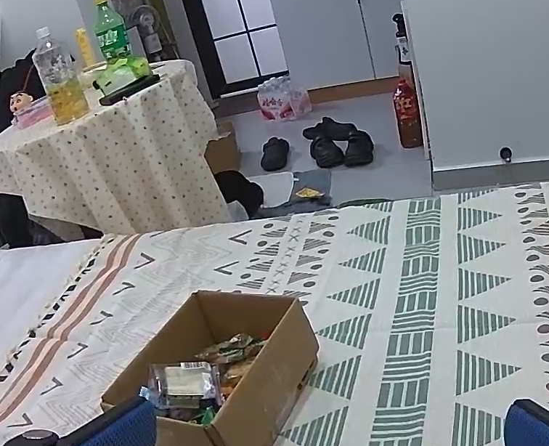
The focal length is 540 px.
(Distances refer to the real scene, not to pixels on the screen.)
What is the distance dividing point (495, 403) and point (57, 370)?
626 millimetres

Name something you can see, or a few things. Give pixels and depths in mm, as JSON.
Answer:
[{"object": "box", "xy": [234, 432], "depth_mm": 472}, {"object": "snacks", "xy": [205, 381], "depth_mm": 552}]

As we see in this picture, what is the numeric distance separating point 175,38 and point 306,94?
1250 mm

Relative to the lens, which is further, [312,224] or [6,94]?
[6,94]

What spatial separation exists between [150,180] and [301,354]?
0.781 metres

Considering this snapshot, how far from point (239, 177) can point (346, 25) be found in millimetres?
1283

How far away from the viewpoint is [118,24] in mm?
1282

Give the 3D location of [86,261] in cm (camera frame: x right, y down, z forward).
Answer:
(-38.7, 7.4, 106.3)

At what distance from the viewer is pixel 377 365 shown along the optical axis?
592 millimetres

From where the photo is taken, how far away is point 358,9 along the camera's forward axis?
108.08 inches

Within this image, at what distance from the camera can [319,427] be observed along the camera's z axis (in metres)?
0.535

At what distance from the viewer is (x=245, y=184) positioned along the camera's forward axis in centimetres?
205.9

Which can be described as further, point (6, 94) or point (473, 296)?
point (6, 94)

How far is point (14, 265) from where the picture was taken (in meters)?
1.172

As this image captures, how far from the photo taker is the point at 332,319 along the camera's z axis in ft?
2.282

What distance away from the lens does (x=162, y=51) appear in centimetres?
343.8

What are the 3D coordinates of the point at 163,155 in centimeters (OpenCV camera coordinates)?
(-26.3, -16.2, 126.2)

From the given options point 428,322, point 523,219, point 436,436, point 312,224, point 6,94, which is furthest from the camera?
point 6,94
